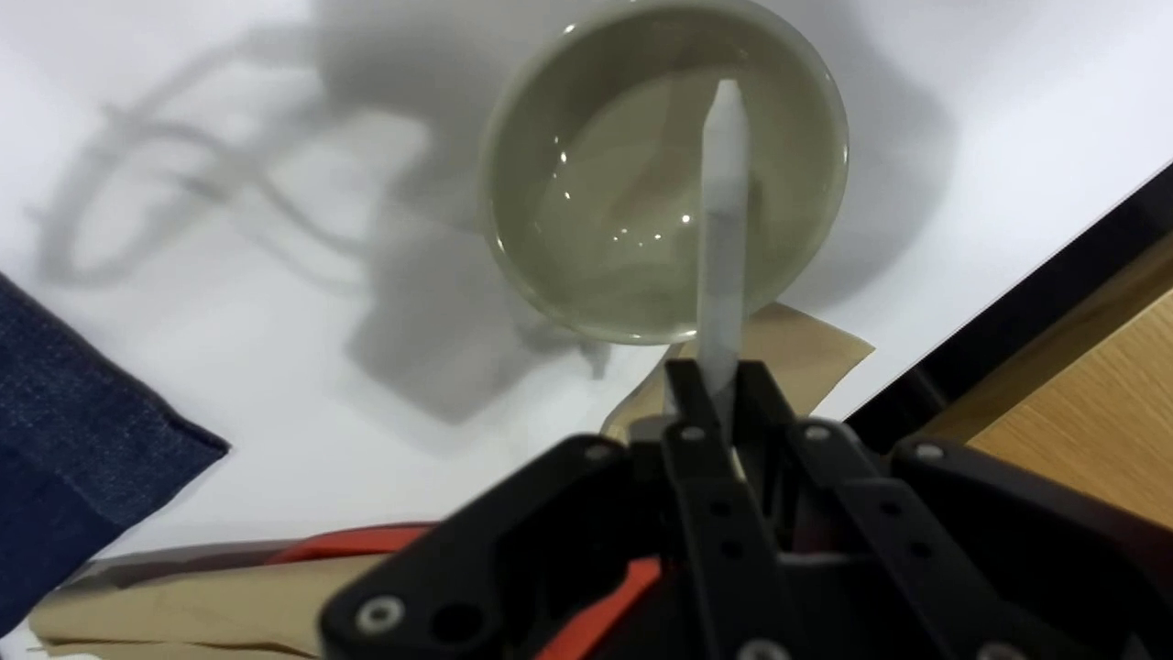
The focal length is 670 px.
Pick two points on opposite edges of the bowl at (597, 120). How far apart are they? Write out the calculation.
Physical size ≈ 12.8 cm
Edges: (480, 171), (846, 171)
Size in the image = 846 − 480 = 366 px
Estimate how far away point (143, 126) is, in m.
0.26
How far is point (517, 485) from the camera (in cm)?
11.0
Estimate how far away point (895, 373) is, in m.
0.39
